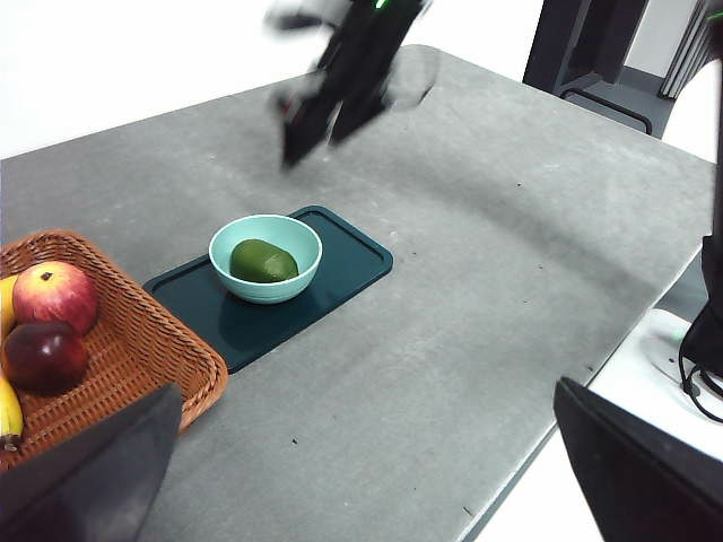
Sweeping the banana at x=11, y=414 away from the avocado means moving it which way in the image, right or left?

Left

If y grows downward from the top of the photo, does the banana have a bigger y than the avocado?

Yes

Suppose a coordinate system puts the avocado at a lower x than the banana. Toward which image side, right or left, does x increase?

Left

